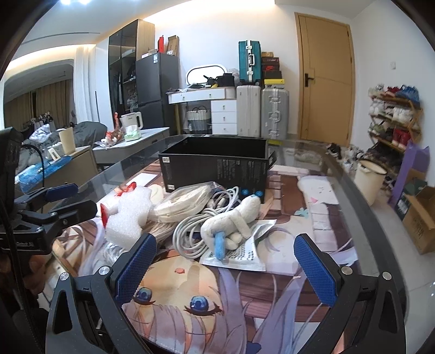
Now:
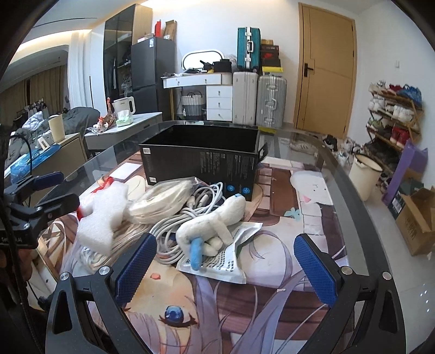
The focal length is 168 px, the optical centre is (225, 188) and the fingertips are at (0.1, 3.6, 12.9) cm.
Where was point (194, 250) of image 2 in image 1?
[218, 242]
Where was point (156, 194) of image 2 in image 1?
[179, 197]
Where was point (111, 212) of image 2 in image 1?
[137, 211]
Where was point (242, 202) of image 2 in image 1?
[257, 201]
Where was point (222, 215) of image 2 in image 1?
[241, 212]
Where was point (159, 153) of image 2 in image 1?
[178, 162]
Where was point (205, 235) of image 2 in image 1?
[226, 230]
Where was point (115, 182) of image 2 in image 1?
[138, 187]
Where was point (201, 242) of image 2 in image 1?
[223, 236]
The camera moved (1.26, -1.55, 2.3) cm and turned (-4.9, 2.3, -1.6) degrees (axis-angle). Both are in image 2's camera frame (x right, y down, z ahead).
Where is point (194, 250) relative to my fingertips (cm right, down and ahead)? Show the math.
Match in image 1: (218, 242)
Lens distortion: small
Corrected for the turn = (218, 242) rotated by (4.9, -2.3, 1.6) degrees = (210, 226)
Disparity in y = 226 - 250 = -24 px
Pixels from centre = 226 - 188 = 38 px
Depth = (focal length · move down - pixels from centre · move ahead) / disparity = (168 · (-1.55) - 38 · 2.3) / (-24) = (-260.4 - 87.4) / (-24) = -347.8 / (-24) = 14.5 cm
Right of the camera ≈ -2.9 cm
Down from the camera ≈ 5.7 cm
Offset = (right, down, depth) - fingertips = (-2.9, 5.7, 14.5) - (0.1, 3.6, 12.9) = (-3.0, 2.1, 1.6) cm
Between the fingers? no
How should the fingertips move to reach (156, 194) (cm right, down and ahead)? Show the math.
Match in image 1: (179, 197)
Lens distortion: too large to triangulate
Depth by eye ≈ 17.2 cm
Right of the camera ≈ -7.6 cm
Down from the camera ≈ 0.6 cm
Offset = (right, down, depth) - fingertips = (-7.6, 0.6, 17.2) - (0.1, 3.6, 12.9) = (-7.7, -3.0, 4.3) cm
Between the fingers? no
